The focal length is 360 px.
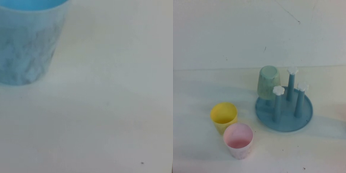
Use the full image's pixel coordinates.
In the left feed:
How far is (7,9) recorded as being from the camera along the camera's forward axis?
245mm

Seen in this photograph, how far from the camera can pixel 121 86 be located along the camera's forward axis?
1.124ft

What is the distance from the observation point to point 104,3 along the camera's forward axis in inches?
17.02

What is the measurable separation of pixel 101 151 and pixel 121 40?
0.147 meters

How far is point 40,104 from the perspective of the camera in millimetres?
307

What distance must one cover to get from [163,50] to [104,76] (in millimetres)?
84

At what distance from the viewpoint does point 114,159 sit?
28.6 centimetres

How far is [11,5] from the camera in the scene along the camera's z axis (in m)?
0.308

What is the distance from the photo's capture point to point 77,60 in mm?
355

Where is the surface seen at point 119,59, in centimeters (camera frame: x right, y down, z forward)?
(3.4, -2.8, 37.0)

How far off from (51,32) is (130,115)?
4.01 inches

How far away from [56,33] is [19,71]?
0.045m

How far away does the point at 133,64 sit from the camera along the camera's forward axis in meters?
0.368

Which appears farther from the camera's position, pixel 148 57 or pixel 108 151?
pixel 148 57

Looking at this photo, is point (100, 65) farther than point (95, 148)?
Yes

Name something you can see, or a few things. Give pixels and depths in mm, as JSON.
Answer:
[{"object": "cup", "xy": [19, 19], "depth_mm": 255}]

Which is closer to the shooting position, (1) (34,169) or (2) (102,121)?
(1) (34,169)

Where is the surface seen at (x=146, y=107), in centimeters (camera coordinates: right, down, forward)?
(5.4, 1.9, 33.2)
